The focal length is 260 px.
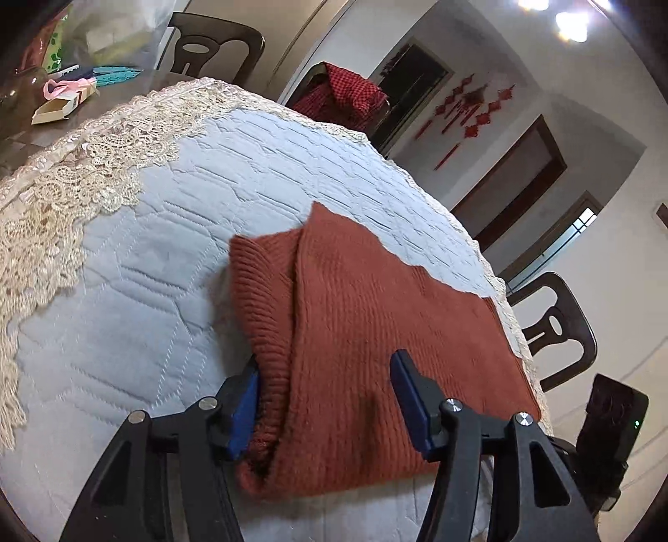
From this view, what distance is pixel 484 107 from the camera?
188.6 centimetres

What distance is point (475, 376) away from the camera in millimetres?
190

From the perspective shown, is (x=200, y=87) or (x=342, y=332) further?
(x=200, y=87)

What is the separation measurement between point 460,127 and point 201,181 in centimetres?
303.1

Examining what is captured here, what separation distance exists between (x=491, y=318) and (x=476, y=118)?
2816 millimetres

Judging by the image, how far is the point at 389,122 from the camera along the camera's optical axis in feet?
10.37

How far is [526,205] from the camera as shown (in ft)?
7.44

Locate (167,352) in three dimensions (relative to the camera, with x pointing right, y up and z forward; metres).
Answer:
(-0.073, -0.030, 0.097)

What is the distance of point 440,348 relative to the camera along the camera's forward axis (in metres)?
0.18

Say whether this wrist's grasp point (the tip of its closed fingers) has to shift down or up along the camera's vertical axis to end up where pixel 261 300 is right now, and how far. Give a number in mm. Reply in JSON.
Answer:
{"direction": "up", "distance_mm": 28}

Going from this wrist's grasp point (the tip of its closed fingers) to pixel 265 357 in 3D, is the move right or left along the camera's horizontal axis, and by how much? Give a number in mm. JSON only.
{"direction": "left", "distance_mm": 27}

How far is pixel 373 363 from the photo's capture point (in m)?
0.14

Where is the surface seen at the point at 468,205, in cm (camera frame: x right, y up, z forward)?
(156.4, 91.6, 251.0)

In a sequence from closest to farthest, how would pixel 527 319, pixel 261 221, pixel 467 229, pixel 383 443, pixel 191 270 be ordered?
1. pixel 383 443
2. pixel 191 270
3. pixel 261 221
4. pixel 527 319
5. pixel 467 229

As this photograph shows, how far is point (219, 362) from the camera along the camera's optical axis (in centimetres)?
11.0

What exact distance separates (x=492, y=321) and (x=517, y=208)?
3037mm

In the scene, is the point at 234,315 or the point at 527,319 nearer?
the point at 234,315

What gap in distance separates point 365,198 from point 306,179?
97mm

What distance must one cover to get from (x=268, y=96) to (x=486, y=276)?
1.03 m

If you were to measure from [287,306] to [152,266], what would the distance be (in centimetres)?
7.9

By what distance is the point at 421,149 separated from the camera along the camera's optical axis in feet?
8.97

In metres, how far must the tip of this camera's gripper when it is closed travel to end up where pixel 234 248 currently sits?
0.07

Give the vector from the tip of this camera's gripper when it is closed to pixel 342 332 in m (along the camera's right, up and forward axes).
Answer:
(0.007, 0.010, 0.007)

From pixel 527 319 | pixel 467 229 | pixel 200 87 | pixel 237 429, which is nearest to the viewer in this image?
pixel 237 429

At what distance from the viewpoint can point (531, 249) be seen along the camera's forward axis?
2.25 m

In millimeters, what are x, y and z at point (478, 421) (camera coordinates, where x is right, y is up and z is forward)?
(48, -44, 65)
